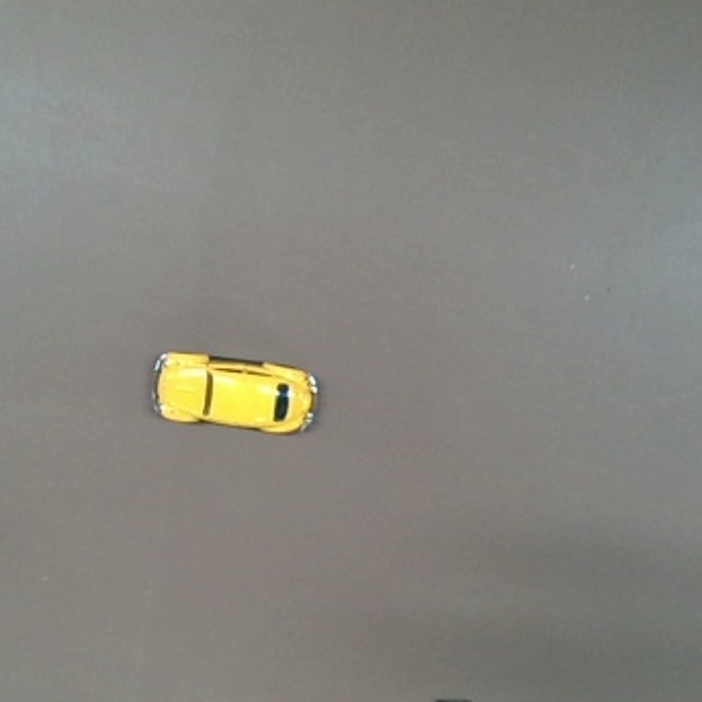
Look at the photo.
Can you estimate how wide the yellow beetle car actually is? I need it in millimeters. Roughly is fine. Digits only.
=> 45
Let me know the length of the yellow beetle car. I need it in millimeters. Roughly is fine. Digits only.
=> 112
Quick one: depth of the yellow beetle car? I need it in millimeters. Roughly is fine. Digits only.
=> 526
